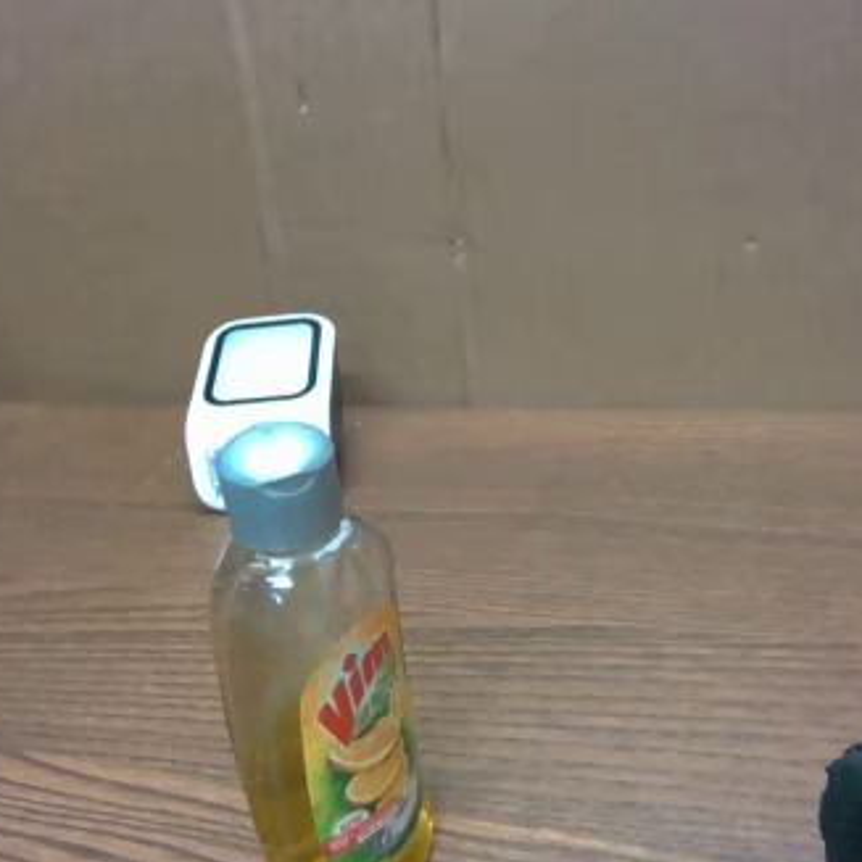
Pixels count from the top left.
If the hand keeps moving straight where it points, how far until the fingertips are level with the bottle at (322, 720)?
approx. 11.1 cm
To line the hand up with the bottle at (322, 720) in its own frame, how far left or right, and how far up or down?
left 2.6 cm, then down 8.7 cm
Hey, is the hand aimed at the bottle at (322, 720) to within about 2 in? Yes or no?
no
